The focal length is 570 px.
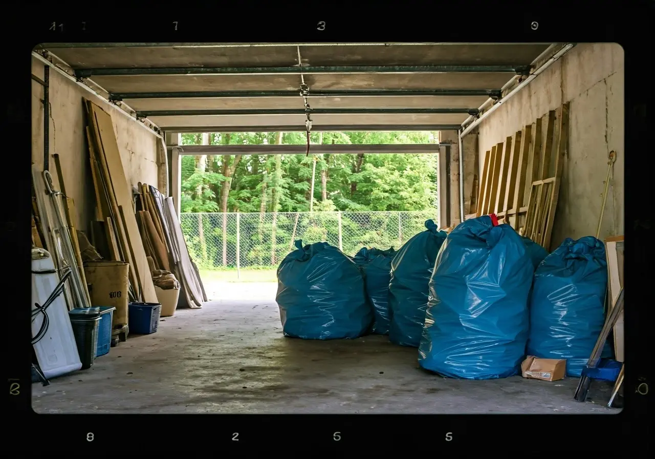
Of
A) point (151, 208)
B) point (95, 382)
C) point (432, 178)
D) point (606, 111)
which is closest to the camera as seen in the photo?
point (95, 382)

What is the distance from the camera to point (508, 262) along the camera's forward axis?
3.27 m

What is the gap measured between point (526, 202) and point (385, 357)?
2382mm

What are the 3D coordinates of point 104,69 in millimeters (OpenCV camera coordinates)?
(-2094, -1499, 5375)

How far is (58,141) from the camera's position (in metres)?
5.17

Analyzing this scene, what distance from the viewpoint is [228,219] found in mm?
12484

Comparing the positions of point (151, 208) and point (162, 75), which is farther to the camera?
point (151, 208)

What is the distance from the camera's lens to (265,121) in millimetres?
7926

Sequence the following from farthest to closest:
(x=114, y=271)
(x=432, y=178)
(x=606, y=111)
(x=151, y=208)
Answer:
(x=432, y=178)
(x=151, y=208)
(x=114, y=271)
(x=606, y=111)

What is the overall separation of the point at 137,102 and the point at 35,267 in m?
3.84

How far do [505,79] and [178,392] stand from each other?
4.65 metres

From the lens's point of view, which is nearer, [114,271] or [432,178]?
[114,271]

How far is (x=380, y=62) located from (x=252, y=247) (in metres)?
7.78

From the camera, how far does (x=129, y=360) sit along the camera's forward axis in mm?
4059

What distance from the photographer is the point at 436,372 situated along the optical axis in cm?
340

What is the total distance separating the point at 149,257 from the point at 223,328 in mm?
1799

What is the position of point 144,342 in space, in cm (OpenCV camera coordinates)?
(-154, 95, 482)

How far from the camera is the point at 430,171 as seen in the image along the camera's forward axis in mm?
17969

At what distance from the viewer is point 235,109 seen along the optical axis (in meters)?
7.14

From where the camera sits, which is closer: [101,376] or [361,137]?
[101,376]

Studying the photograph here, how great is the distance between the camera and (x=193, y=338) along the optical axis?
4973mm

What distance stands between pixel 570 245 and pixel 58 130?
4.37 m

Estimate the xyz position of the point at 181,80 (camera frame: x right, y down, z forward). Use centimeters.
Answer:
(-151, -154, 593)
